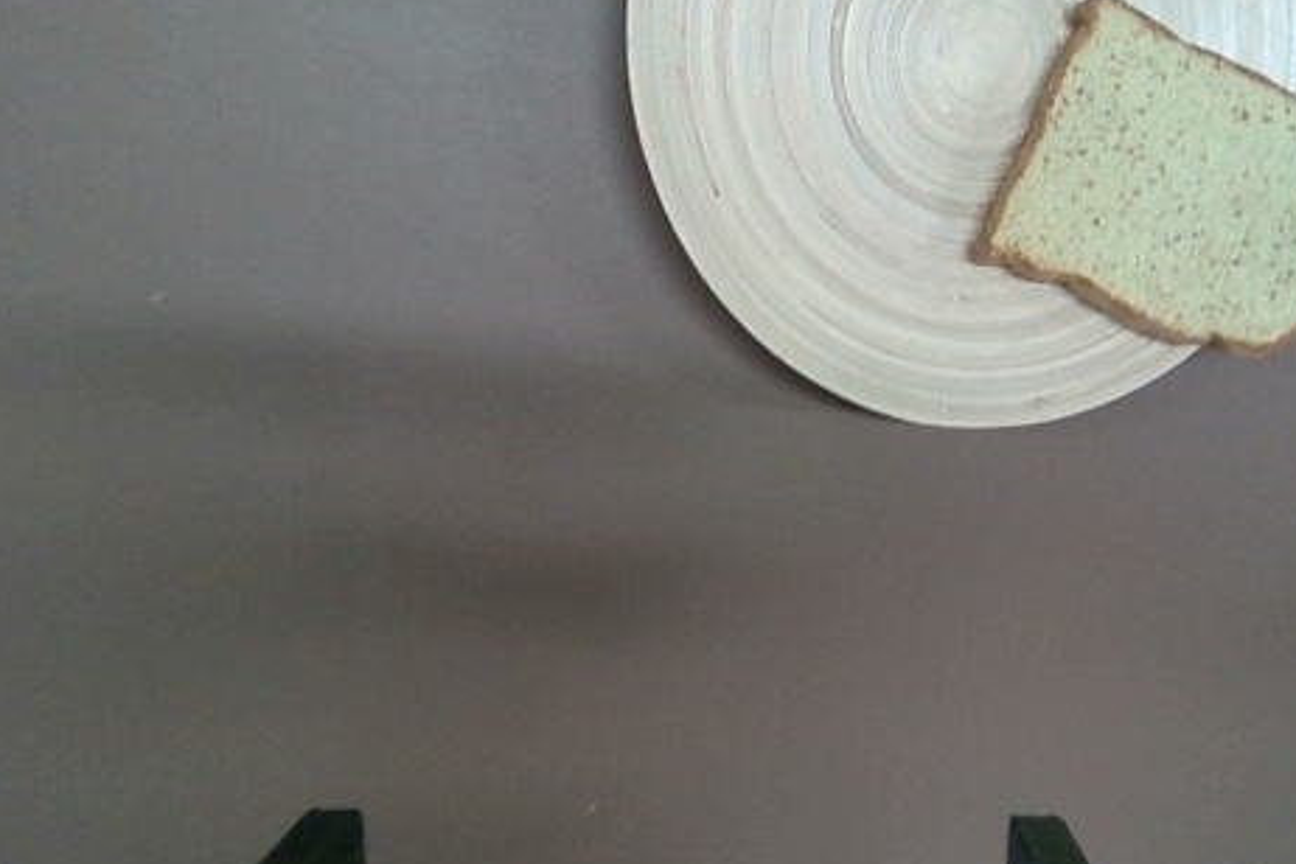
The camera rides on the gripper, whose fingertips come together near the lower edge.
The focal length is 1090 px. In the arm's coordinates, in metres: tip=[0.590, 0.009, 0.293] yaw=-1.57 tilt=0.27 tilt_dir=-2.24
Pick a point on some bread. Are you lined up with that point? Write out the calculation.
Bread: at (1179, 189)
Spot straight below the gripper: (576, 398)
Gap right in the image ≈ 0.248 m
Gap up in the image ≈ 0.078 m
Image right, in the arm's axes = (cos(yaw), sin(yaw)) = (cos(-1.57), sin(-1.57)) = (0.001, -1.000)
Image up, in the arm's axes = (-sin(yaw), cos(yaw)) = (1.000, 0.001)
Move = gap right × image right + gap up × image up = 0.248 × (0.001, -1.000) + 0.078 × (1.000, 0.001) = (0.078, -0.248) m
Target = tip + move = (0.590, 0.009) + (0.078, -0.248) = (0.668, -0.239) m
Length of the move = √(0.078² + (-0.248)²) = 0.260 m
Lined up (within 0.02 m)? 0.260 ≥ 0.02, so no
